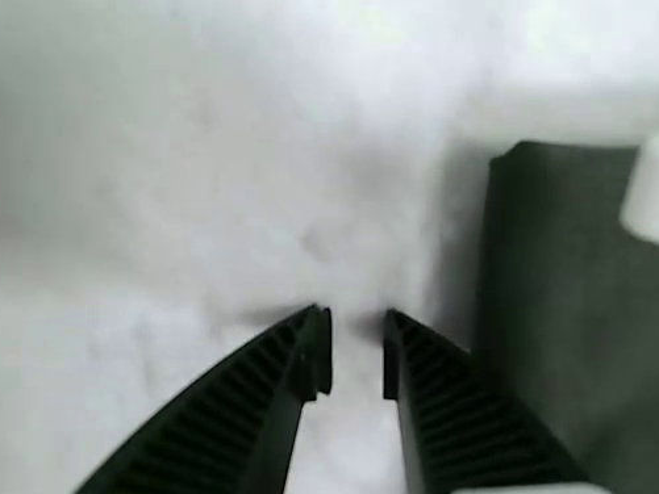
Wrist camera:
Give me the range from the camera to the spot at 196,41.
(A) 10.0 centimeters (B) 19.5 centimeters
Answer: (A) 10.0 centimeters
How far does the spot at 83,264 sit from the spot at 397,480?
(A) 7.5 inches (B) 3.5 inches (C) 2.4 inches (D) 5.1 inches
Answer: (B) 3.5 inches
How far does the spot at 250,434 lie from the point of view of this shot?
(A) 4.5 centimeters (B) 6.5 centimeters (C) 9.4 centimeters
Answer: (C) 9.4 centimeters
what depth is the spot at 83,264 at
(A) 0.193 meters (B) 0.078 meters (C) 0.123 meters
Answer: (C) 0.123 meters
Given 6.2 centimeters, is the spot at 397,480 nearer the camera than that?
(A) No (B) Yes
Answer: (A) No
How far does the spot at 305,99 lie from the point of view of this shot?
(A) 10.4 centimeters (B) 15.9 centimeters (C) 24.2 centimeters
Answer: (A) 10.4 centimeters
